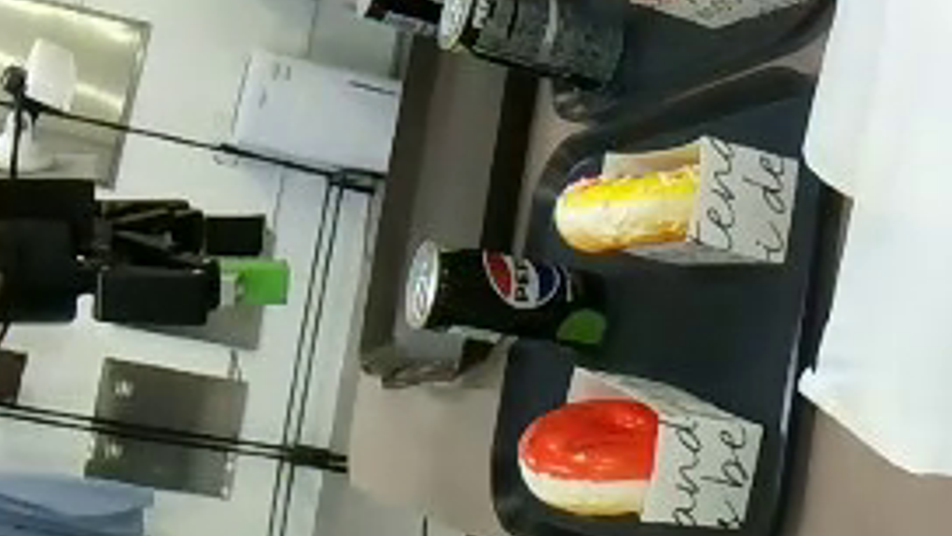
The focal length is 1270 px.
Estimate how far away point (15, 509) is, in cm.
384.1
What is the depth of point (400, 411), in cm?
108.4
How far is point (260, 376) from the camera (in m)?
4.24
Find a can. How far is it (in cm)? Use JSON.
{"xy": [523, 29], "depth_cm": 75.8}
